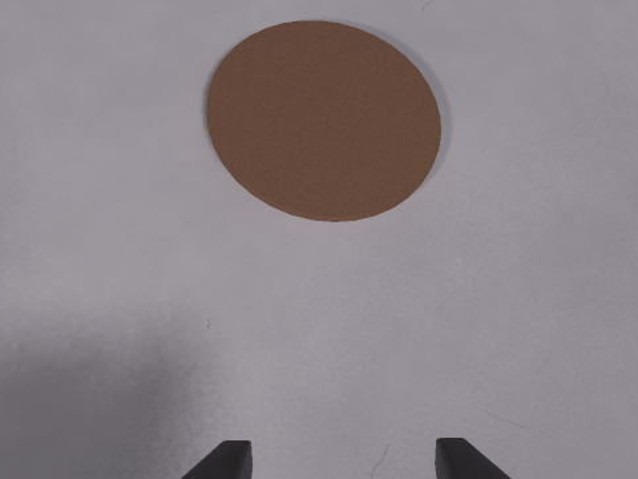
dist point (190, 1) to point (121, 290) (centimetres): 12.3
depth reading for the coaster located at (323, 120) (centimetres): 25.2
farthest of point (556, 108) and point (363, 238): point (556, 108)
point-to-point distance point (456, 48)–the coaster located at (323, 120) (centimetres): 7.2
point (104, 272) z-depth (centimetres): 21.9
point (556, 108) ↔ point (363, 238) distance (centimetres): 10.5
